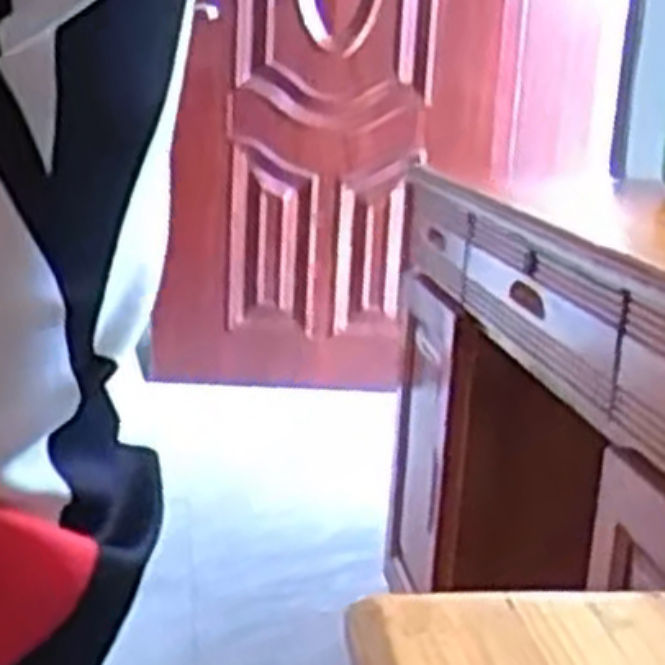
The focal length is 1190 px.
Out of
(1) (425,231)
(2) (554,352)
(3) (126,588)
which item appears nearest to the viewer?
(3) (126,588)

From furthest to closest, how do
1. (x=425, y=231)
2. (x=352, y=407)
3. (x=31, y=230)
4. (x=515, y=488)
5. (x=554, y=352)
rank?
(x=352, y=407) > (x=425, y=231) > (x=515, y=488) > (x=554, y=352) > (x=31, y=230)

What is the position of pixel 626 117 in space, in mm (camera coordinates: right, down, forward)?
(527, -386, 2122)

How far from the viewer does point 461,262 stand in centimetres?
133.4

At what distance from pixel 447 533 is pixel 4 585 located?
1.149 meters

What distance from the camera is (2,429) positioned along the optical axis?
245 millimetres

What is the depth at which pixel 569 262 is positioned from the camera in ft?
3.166

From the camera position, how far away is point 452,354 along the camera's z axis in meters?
1.371

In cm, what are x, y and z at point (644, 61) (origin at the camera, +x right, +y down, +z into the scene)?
(52.7, -45.7, 200.1)

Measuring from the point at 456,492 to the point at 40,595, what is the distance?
3.737 ft

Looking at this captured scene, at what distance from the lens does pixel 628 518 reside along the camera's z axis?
821 millimetres

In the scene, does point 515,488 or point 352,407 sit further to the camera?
point 352,407

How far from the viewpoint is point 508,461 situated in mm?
1345

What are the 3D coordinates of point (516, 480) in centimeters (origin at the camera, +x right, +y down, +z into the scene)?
(20.9, 16.8, 132.9)

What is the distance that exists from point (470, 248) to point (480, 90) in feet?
5.651

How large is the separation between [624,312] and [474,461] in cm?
54.3

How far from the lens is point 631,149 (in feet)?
7.002

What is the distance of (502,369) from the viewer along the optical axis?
1378mm

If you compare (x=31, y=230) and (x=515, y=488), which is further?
(x=515, y=488)

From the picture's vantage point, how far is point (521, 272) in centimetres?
109.8

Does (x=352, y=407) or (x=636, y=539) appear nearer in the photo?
(x=636, y=539)

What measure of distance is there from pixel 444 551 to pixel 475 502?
0.074 meters

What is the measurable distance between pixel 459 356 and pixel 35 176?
45.07 inches
